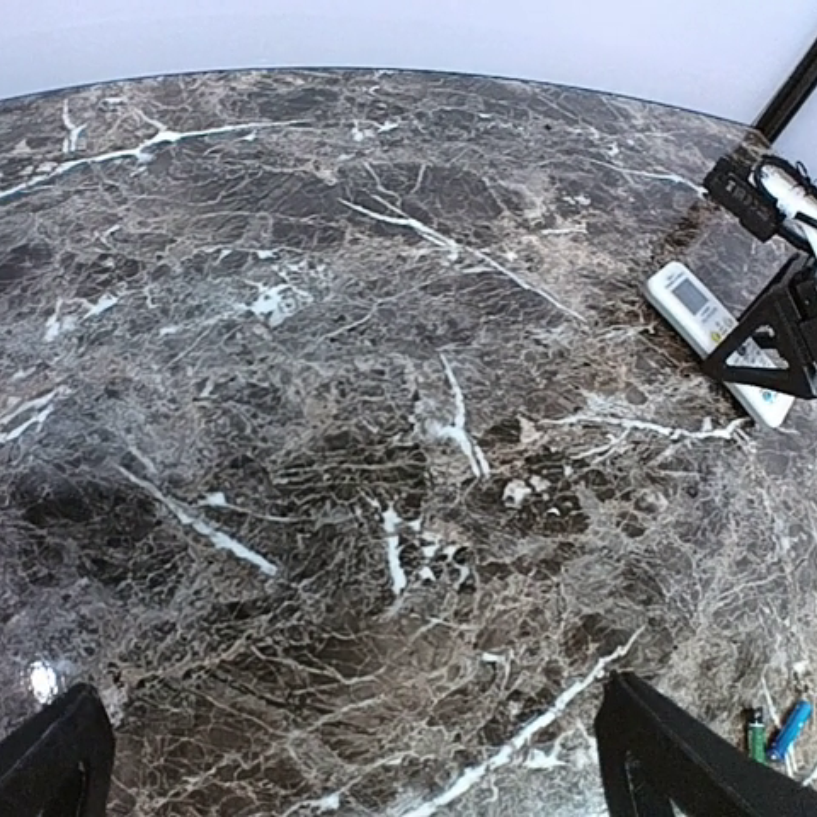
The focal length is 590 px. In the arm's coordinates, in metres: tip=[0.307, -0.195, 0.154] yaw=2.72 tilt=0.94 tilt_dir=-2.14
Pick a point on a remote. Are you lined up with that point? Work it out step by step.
Remote: pixel (676, 293)
Spot straight below the gripper: (284, 713)
Gap right in the image ~ 0.245 m
Gap up in the image ~ 0.235 m
Image right, in the arm's axes = (cos(yaw), sin(yaw)) = (cos(2.72), sin(2.72)) = (-0.912, 0.409)
Image up, in the arm's axes = (-sin(yaw), cos(yaw)) = (-0.409, -0.912)
Move = gap right * image right + gap up * image up = 0.245 * (-0.912, 0.409) + 0.235 * (-0.409, -0.912) = (-0.320, -0.114) m
New position = tip + move = (0.307, -0.195) + (-0.320, -0.114) = (-0.013, -0.309) m
Distance to move = sqrt((-0.320)**2 + (-0.114)**2) = 0.340 m
Lined up (within 0.02 m)? 0.340 >= 0.02, so no
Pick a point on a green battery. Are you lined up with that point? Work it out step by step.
Green battery: pixel (756, 727)
Spot straight below the gripper: (284, 713)
Gap right in the image ~ 0.248 m
Gap up in the image ~ -0.038 m
Image right, in the arm's axes = (cos(yaw), sin(yaw)) = (cos(2.72), sin(2.72)) = (-0.912, 0.409)
Image up, in the arm's axes = (-sin(yaw), cos(yaw)) = (-0.409, -0.912)
Move = gap right * image right + gap up * image up = 0.248 * (-0.912, 0.409) + (-0.038) * (-0.409, -0.912) = (-0.211, 0.136) m
New position = tip + move = (0.307, -0.195) + (-0.211, 0.136) = (0.096, -0.059) m
Distance to move = sqrt((-0.211)**2 + 0.136**2) = 0.251 m
Lined up (within 0.02 m)? 0.251 >= 0.02, so no
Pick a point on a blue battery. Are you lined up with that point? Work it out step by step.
Blue battery: pixel (802, 714)
Spot straight below the gripper: (284, 713)
Gap right in the image ~ 0.292 m
Gap up in the image ~ -0.040 m
Image right, in the arm's axes = (cos(yaw), sin(yaw)) = (cos(2.72), sin(2.72)) = (-0.912, 0.409)
Image up, in the arm's axes = (-sin(yaw), cos(yaw)) = (-0.409, -0.912)
Move = gap right * image right + gap up * image up = 0.292 * (-0.912, 0.409) + (-0.040) * (-0.409, -0.912) = (-0.250, 0.156) m
New position = tip + move = (0.307, -0.195) + (-0.250, 0.156) = (0.057, -0.039) m
Distance to move = sqrt((-0.250)**2 + 0.156**2) = 0.295 m
Lined up (within 0.02 m)? 0.295 >= 0.02, so no
